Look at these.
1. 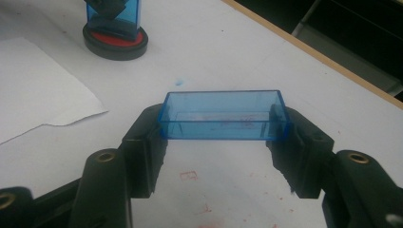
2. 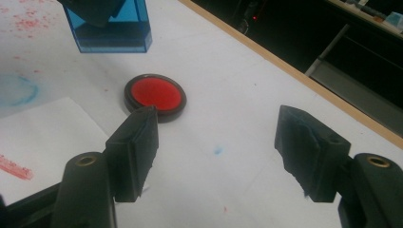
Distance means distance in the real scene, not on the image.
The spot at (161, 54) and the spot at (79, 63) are 11.2 cm apart.
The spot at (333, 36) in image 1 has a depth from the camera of 136.5 cm.
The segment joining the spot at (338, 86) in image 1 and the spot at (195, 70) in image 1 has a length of 24.3 cm.
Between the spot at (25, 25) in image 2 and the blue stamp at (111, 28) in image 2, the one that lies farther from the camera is the spot at (25, 25) in image 2.
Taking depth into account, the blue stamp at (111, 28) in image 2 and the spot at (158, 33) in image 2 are 23.0 cm apart.
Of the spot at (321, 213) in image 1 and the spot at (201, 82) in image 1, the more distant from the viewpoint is the spot at (201, 82) in image 1.
